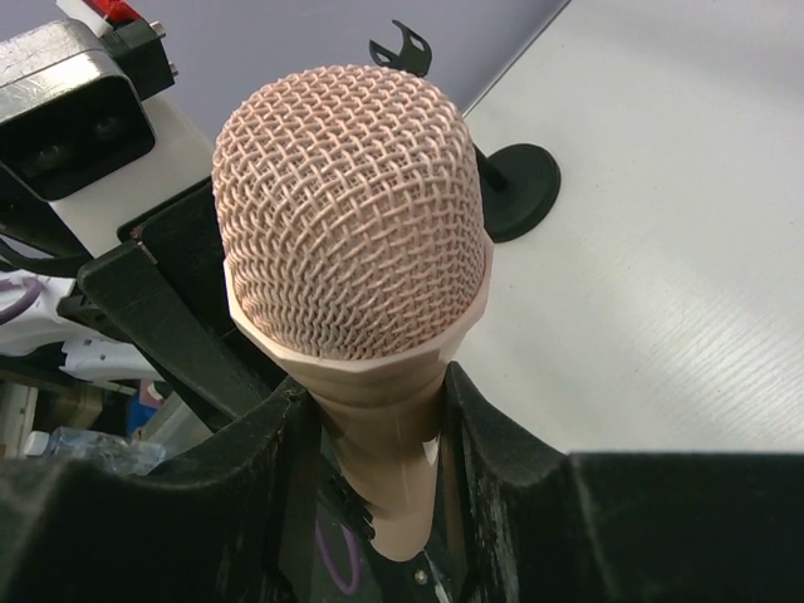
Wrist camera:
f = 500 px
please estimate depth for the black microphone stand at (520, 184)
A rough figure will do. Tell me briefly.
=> 0.50 m from the camera.
